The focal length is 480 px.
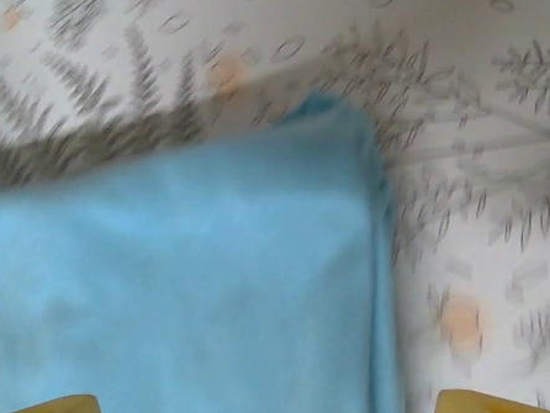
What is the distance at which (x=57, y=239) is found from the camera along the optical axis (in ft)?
0.549

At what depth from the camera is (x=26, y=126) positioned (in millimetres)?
203

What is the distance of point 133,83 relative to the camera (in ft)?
0.598

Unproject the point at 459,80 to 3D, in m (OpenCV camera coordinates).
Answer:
(0.053, -0.036, 0.141)

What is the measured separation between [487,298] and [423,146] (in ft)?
0.158

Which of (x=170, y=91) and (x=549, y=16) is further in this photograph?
(x=170, y=91)

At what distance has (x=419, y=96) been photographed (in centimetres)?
14.5

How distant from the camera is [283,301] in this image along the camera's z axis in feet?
0.466

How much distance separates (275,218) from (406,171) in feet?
0.138

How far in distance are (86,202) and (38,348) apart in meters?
0.061

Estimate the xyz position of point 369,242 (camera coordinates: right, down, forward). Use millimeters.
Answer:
(26, 10, 134)

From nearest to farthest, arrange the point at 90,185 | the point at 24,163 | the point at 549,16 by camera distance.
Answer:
the point at 549,16
the point at 90,185
the point at 24,163

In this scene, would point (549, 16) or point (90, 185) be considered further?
point (90, 185)

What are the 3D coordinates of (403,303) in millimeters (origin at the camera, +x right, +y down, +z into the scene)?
(39, 30, 147)

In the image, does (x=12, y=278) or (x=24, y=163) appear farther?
(x=24, y=163)

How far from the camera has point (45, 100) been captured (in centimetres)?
19.9

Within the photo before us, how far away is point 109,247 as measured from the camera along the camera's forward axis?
160mm

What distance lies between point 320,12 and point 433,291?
93mm

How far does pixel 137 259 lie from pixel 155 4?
9.4 centimetres

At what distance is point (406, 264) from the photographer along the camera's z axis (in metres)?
0.147

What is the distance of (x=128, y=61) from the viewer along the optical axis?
18.3cm

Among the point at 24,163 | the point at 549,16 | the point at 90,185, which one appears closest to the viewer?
the point at 549,16

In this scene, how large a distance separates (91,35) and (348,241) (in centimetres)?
13.2
